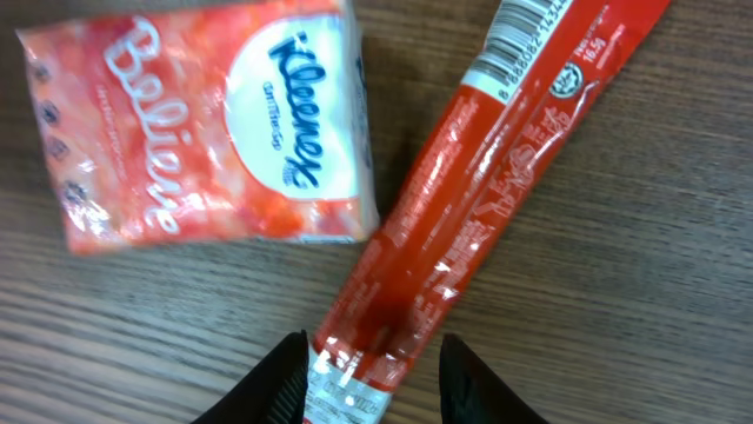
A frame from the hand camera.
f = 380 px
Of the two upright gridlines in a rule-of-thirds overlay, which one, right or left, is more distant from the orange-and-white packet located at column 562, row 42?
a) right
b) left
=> b
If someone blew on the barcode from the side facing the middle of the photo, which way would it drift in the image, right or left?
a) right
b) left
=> a
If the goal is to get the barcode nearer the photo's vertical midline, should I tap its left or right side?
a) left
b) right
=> b
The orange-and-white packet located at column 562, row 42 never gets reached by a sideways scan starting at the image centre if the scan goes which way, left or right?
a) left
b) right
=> a
